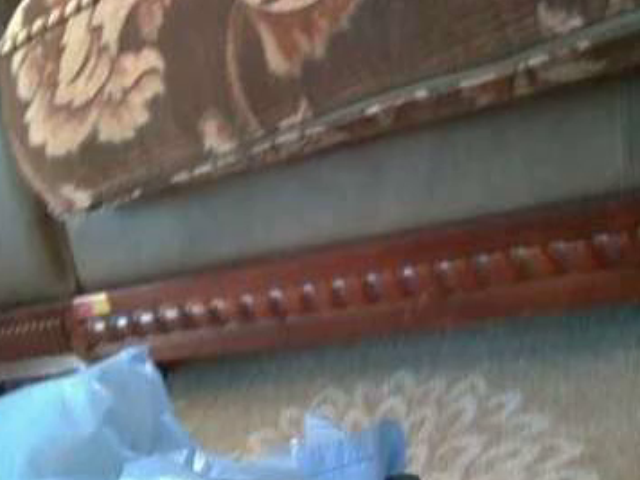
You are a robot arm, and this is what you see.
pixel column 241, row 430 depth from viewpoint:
741 mm
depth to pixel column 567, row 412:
590 mm
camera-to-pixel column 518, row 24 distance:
465 mm
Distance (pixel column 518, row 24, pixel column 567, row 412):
306 mm
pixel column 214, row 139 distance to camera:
580 mm
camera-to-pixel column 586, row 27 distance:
449 mm
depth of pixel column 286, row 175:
659 mm
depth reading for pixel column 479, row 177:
595 mm
